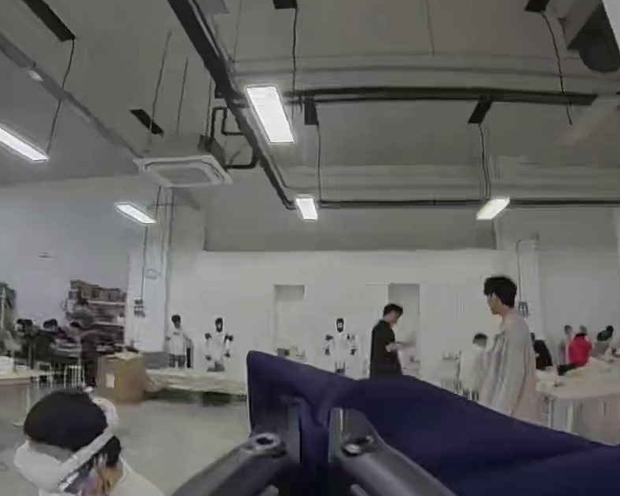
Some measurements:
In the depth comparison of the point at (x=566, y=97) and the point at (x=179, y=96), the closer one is the point at (x=566, y=97).
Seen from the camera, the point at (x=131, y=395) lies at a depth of 6.87 m.
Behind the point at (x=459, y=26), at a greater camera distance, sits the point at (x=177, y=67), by 1.08 m.
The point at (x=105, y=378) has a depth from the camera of 6.68 m.
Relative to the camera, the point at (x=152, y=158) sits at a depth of 5.16 m.
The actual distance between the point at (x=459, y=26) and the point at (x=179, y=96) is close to 4.72 m.
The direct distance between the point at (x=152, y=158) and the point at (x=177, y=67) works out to 2.16 m.
